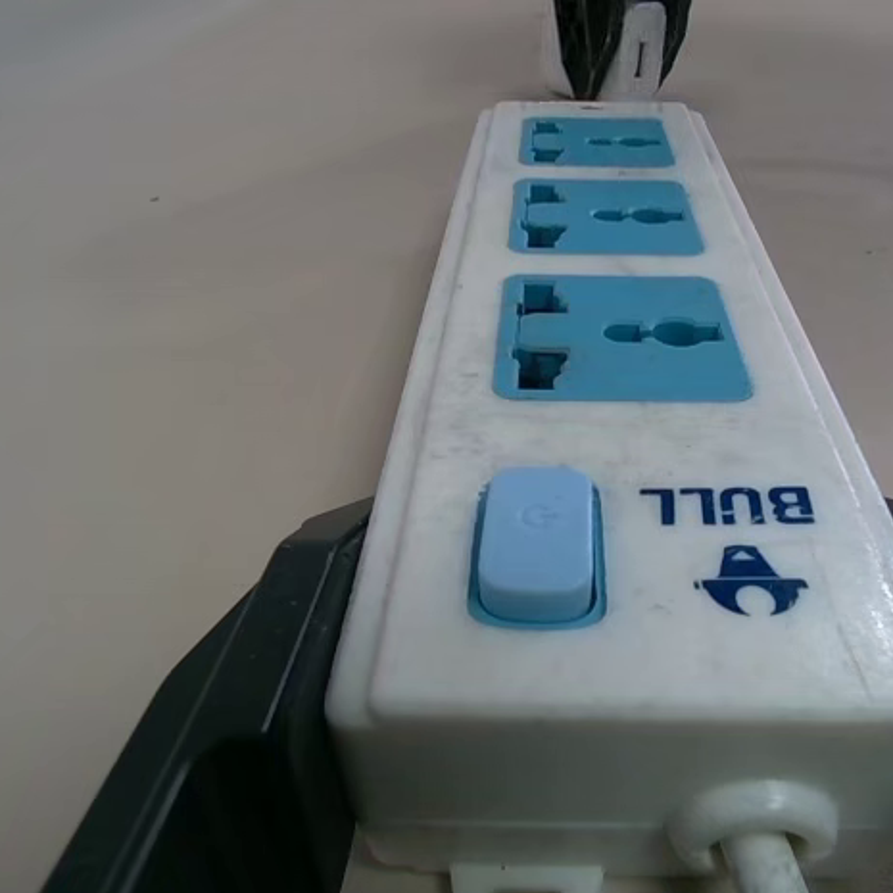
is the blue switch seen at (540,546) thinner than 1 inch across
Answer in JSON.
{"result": true}
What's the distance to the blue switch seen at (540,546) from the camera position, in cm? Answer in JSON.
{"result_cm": 7.1}
